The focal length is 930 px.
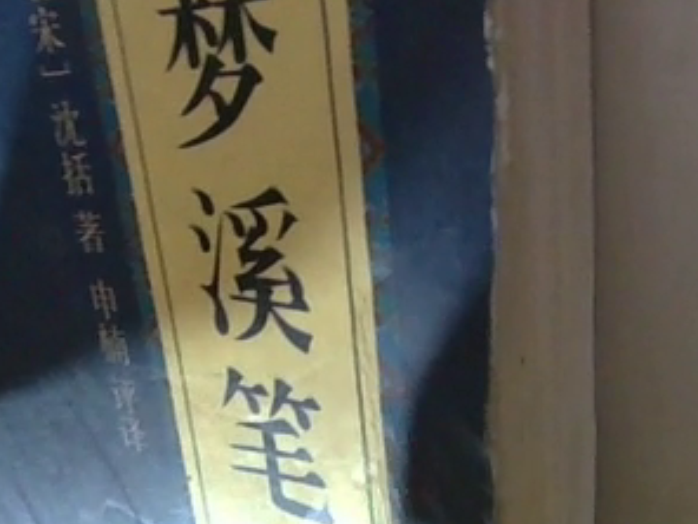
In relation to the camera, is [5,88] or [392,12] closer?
[392,12]

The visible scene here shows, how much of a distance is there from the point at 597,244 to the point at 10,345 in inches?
2.77

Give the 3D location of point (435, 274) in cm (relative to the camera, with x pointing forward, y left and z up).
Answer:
(7.4, -0.7, -0.1)

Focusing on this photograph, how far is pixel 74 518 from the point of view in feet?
0.38

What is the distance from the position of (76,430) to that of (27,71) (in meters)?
0.04

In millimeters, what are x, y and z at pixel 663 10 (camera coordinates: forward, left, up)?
(77, -25, 20)

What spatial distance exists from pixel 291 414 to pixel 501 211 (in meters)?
0.03

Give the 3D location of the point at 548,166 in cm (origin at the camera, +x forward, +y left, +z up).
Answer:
(7.5, -1.6, 0.7)

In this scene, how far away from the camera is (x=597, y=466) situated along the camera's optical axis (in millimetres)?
92

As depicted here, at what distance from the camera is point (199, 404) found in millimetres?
94

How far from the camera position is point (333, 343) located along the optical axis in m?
0.08

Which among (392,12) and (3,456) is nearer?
(392,12)

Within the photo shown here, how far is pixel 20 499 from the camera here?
0.12m

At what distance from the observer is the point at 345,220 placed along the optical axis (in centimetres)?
7.7

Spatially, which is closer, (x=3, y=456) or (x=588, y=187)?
(x=588, y=187)

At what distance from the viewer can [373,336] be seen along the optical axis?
79 millimetres

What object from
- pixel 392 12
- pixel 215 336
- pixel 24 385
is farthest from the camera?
pixel 24 385

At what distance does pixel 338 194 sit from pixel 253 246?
0.01 metres

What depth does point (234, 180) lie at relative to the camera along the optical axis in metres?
0.08

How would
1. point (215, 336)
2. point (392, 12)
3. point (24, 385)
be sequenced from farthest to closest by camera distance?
point (24, 385), point (215, 336), point (392, 12)

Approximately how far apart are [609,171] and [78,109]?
0.05 meters

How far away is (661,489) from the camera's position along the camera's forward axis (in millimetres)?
90
